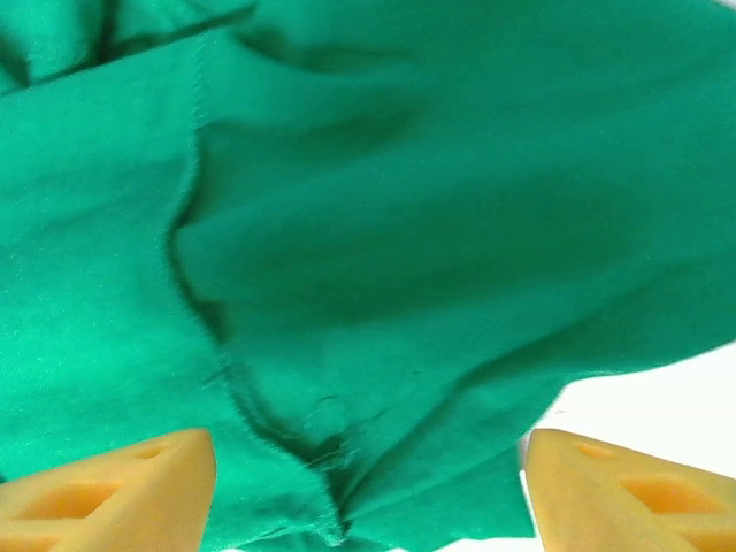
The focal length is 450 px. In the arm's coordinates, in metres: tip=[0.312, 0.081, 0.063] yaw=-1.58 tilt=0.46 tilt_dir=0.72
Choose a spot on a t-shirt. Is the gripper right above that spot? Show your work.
T-shirt: pixel (363, 194)
Where the gripper would land: (414, 385)
Offset right in the image: about -0.016 m
Offset up in the image: about 0.055 m
Image right, in the arm's axes = (cos(yaw), sin(yaw)) = (cos(-1.58), sin(-1.58)) = (-0.009, -1.000)
Image up, in the arm's axes = (-sin(yaw), cos(yaw)) = (1.000, -0.009)
Move = offset right * image right + offset up * image up = -0.016 * (-0.009, -1.000) + 0.055 * (1.000, -0.009) = (0.055, 0.016) m
New position = tip + move = (0.312, 0.081) + (0.055, 0.016) = (0.367, 0.097) m
Length of the move = sqrt(0.055^2 + 0.016^2) = 0.057 m
Lined up (within 0.02 m)? 0.057 >= 0.02, so no
